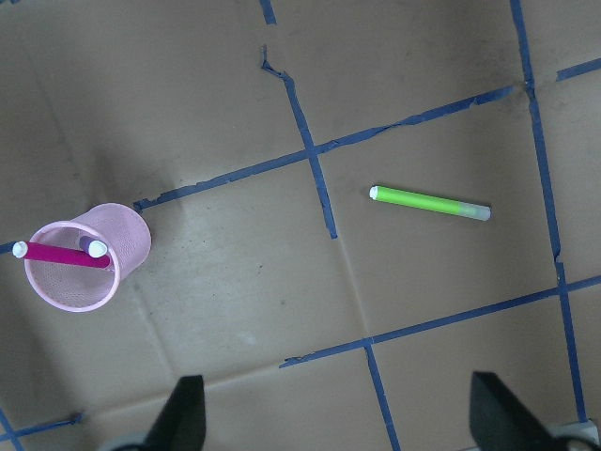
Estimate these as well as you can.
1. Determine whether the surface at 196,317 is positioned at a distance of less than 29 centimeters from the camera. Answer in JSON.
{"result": false}
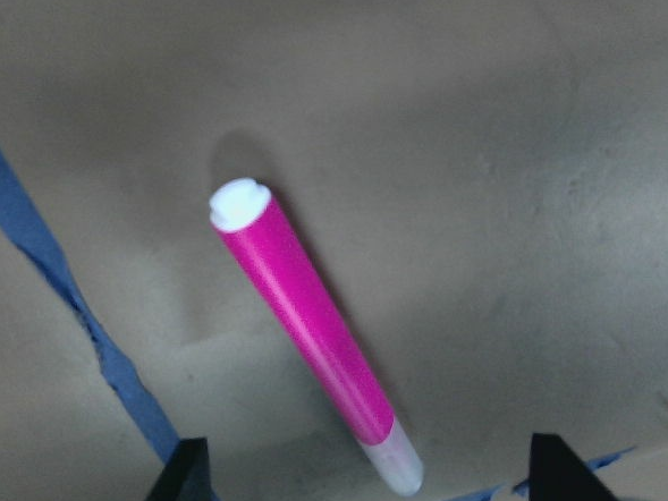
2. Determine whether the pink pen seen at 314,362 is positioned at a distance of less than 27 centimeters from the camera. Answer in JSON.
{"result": true}
